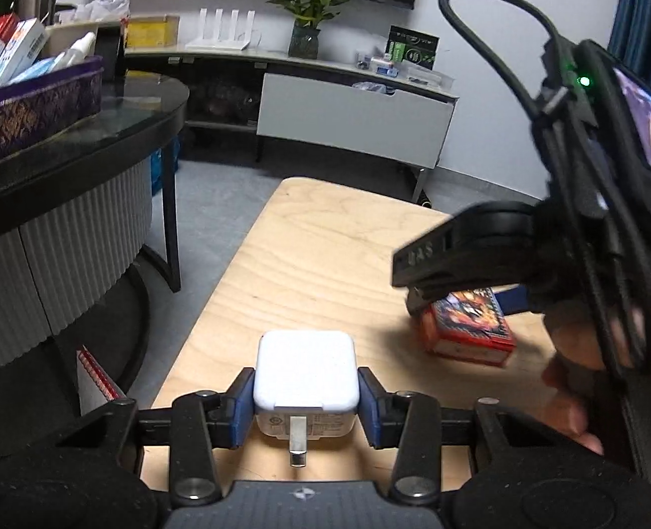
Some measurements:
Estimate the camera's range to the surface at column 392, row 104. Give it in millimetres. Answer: 1091 mm, roughly.
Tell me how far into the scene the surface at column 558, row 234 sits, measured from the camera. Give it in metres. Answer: Estimated at 0.111 m.
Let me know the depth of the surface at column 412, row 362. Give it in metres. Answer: 0.217 m.
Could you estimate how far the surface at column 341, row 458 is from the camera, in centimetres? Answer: The depth is 15.7 cm.
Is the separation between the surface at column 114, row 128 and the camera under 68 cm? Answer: yes
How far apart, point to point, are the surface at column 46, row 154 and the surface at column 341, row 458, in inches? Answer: About 12.0 in apart.
